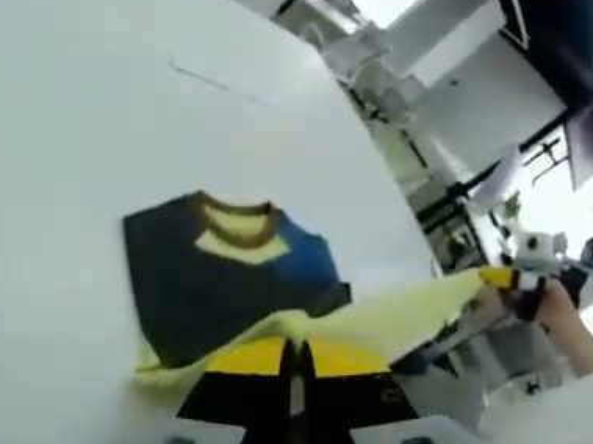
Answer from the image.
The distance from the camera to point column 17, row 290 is 201 mm.
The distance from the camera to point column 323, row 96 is 982 mm.
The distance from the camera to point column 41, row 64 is 309 mm.
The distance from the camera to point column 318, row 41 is 2177 mm.
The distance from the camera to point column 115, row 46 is 433 mm.
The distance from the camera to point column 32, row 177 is 253 mm.
